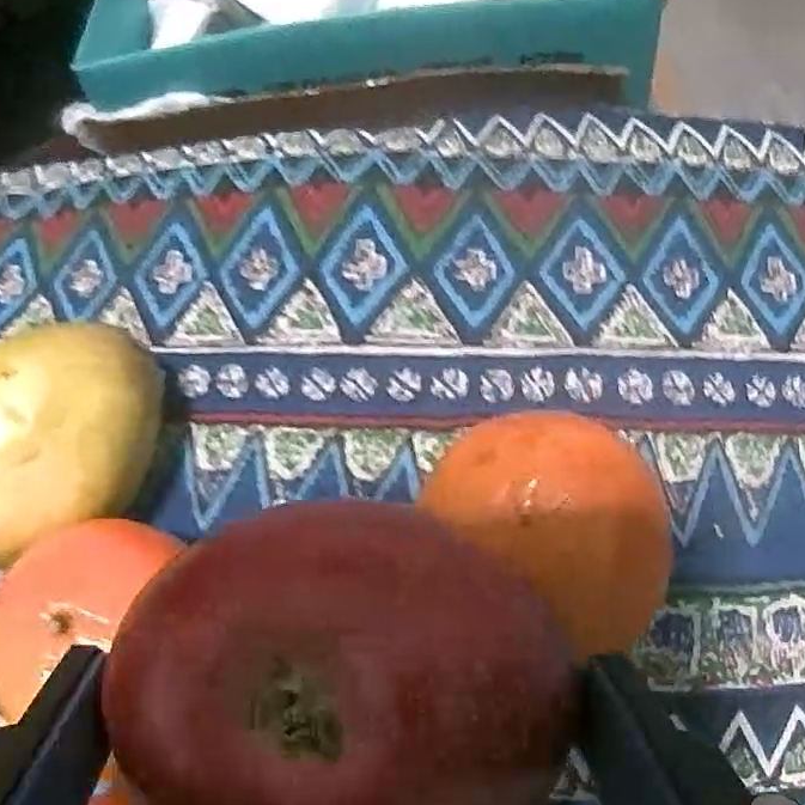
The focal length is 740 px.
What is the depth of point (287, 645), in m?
0.088
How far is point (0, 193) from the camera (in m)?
0.281
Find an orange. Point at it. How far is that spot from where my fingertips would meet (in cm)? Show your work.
Where the fingertips would meet: pixel (352, 673), depth ~ 12.9 cm
Orange: pixel (559, 498), depth ~ 15.8 cm
Ahead = object depth - fingertip depth = 15.8 - 12.9 = 2.9 cm
Right of the fingertips ~ 4.6 cm
Down from the fingertips ~ -3.0 cm
Total distance = sqrt(ahead**2 + right**2 + down**2) = sqrt(2.9**2 + 4.6**2 + (-3.0)**2) = 6.2 cm
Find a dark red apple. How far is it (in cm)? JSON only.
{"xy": [340, 702], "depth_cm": 8.5}
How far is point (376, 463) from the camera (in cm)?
22.5
